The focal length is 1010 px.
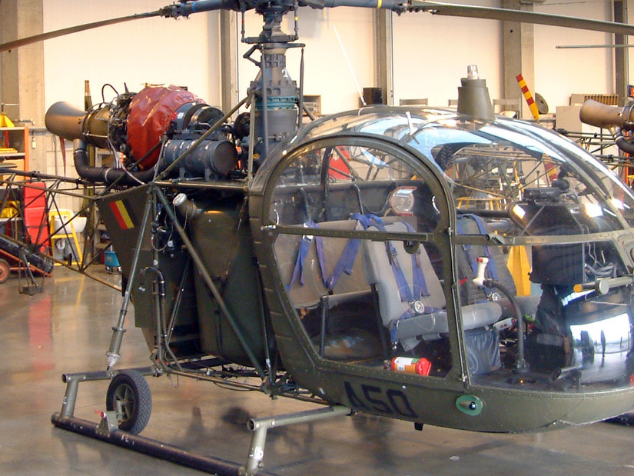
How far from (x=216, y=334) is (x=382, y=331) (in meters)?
1.34

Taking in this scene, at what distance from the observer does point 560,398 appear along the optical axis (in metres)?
4.30

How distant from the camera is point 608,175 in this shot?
15.8 feet

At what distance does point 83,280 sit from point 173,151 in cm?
674

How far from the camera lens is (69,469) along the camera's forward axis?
529 centimetres

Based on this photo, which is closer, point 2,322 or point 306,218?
point 306,218

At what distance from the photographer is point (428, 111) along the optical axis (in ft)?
16.7

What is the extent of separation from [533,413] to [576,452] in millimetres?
1353

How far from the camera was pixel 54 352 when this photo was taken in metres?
8.12

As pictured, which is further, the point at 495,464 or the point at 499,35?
the point at 499,35

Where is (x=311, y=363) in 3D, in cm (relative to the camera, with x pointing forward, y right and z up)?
(496, -3, -61)

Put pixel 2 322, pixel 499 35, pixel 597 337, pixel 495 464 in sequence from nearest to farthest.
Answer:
1. pixel 597 337
2. pixel 495 464
3. pixel 2 322
4. pixel 499 35

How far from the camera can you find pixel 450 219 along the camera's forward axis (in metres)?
4.38

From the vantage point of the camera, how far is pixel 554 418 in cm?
435

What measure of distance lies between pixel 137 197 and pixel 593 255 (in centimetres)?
273

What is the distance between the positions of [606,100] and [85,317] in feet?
45.9

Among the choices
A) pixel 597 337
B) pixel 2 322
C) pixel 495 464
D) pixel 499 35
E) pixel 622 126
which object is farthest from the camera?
pixel 499 35

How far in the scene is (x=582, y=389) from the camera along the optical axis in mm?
4326

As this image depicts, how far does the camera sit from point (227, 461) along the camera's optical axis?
17.5 feet

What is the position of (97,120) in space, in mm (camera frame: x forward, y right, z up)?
(6756, -1483, 796)

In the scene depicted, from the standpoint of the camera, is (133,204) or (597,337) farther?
(133,204)

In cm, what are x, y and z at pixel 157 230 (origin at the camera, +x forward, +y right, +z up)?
(583, -93, 5)

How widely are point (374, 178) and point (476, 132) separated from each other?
0.54 m
